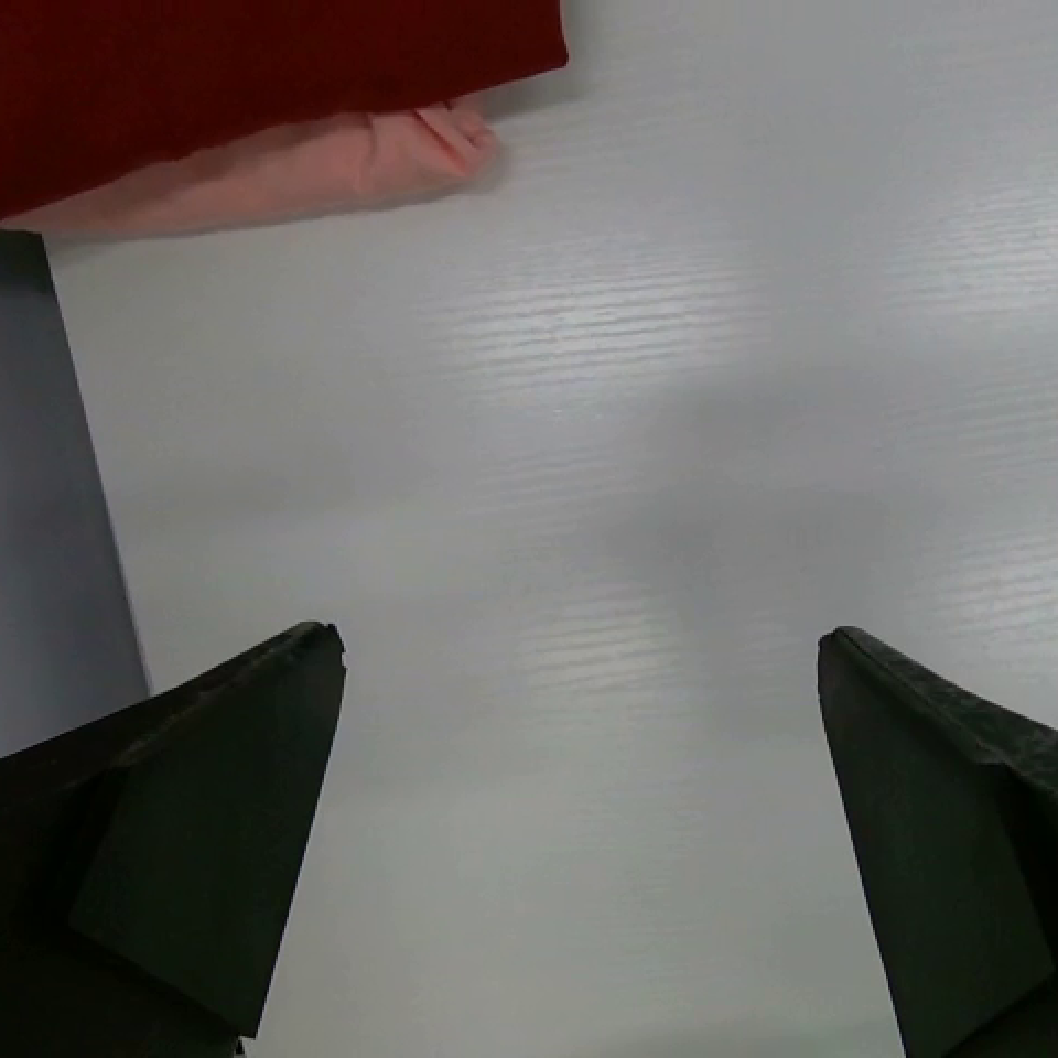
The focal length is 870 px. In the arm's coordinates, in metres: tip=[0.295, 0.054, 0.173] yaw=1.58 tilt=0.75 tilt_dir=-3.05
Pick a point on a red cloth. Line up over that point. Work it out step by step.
Red cloth: pixel (36, 100)
Spot straight below the gripper: (633, 524)
Gap right in the image ≈ -0.158 m
Gap up in the image ≈ 0.124 m
Image right, in the arm's axes = (cos(yaw), sin(yaw)) = (cos(1.58), sin(1.58)) = (-0.009, 1.000)
Image up, in the arm's axes = (-sin(yaw), cos(yaw)) = (-1.000, -0.009)
Move = gap right × image right + gap up × image up = -0.158 × (-0.009, 1.000) + 0.124 × (-1.000, -0.009) = (-0.123, -0.159) m
Goal = tip + move = (0.295, 0.054) + (-0.123, -0.159) = (0.172, -0.105) m
Length of the move = √((-0.123)² + (-0.159)²) = 0.201 m
Lined up already (within 0.02 m)? 0.201 ≥ 0.02, so no
